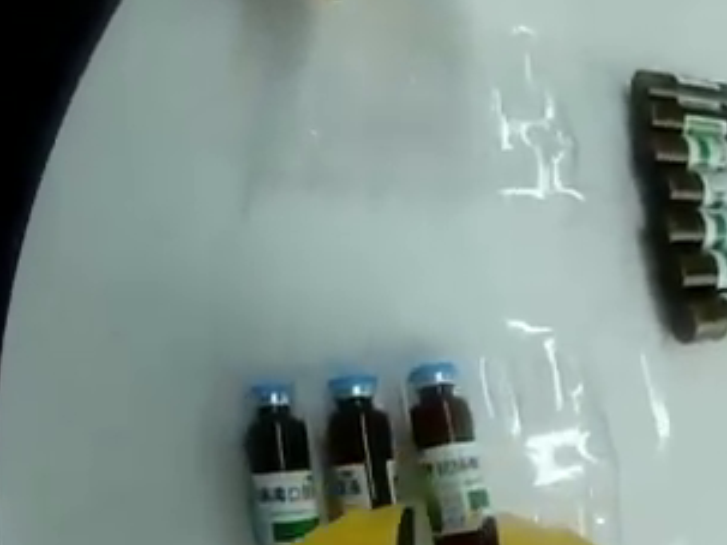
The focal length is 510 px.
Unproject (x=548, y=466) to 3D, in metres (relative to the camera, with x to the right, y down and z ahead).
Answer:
(0.058, 0.064, 0.149)

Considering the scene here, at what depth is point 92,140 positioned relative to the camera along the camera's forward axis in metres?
0.201

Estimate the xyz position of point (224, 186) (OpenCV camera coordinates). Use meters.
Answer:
(-0.054, -0.033, 0.190)

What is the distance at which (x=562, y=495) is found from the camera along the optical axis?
145 mm

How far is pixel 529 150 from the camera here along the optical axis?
193 millimetres

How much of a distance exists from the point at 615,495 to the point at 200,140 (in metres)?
0.205

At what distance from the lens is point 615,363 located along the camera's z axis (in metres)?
0.161

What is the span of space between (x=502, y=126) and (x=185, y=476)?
17.8cm

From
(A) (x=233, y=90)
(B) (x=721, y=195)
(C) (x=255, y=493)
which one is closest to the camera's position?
(C) (x=255, y=493)

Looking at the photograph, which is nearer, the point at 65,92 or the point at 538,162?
the point at 538,162

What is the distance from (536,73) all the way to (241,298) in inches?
6.24

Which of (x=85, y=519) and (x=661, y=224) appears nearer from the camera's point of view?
(x=85, y=519)

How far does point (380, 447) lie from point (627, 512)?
0.088 m

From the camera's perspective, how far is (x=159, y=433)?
0.514ft

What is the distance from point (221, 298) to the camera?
0.173 m

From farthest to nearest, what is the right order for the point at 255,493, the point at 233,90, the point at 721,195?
the point at 233,90 → the point at 721,195 → the point at 255,493

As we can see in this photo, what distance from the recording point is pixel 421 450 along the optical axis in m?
0.142

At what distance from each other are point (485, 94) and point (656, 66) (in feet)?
0.327

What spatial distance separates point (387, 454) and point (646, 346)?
101mm

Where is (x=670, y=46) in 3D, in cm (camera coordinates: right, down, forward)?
(16.0, -12.4, 21.8)

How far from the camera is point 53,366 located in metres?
0.165

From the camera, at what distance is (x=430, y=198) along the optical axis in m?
0.185

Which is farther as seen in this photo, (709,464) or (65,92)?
(65,92)
